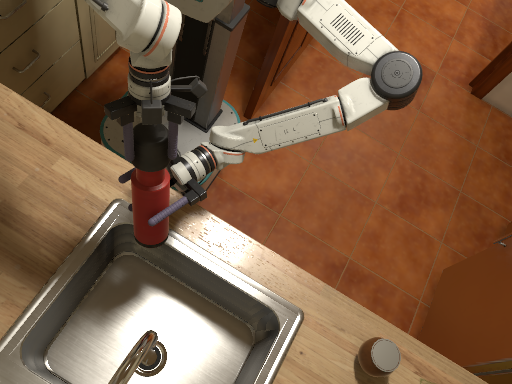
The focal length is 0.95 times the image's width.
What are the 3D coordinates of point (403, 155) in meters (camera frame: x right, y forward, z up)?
(0.783, 2.586, 0.194)

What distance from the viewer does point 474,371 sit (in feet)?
5.489

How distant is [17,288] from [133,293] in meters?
0.296

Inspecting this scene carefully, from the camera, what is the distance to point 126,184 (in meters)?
1.195

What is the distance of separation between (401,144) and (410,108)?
26.1 centimetres

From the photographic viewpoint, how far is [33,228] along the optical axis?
3.613ft

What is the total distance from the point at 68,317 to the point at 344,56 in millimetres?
899

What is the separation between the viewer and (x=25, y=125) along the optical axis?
47.20 inches

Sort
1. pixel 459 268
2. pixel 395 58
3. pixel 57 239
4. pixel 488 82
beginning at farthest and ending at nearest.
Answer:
pixel 488 82, pixel 459 268, pixel 57 239, pixel 395 58

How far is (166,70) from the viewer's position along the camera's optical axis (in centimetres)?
76.1

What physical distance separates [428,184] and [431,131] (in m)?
0.342

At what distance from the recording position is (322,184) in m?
2.397

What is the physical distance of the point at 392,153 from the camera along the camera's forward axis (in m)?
2.575

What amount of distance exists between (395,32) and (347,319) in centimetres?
228.0

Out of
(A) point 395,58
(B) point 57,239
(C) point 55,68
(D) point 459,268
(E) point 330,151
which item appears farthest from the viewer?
(E) point 330,151

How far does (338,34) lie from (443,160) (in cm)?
179.7

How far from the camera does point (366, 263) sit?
2273mm

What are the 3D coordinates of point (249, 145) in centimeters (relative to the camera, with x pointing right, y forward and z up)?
(-1.4, 107.4, 10.3)

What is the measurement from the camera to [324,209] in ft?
7.681

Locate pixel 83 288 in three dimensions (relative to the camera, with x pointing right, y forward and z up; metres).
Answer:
(-0.420, 1.186, -0.235)

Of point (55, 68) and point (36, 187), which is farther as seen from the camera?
point (55, 68)

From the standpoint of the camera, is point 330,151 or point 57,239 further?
point 330,151

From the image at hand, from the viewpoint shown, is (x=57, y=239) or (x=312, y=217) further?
(x=312, y=217)
